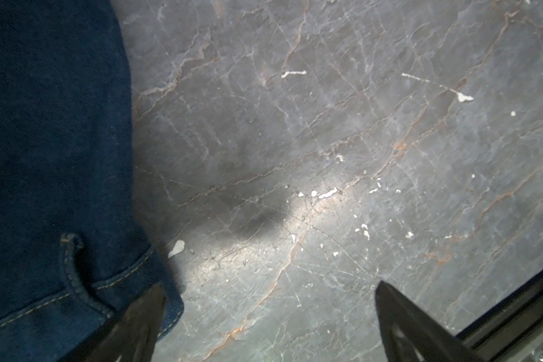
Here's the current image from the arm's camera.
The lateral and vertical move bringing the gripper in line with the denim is 9.9 cm left and 0.6 cm up.
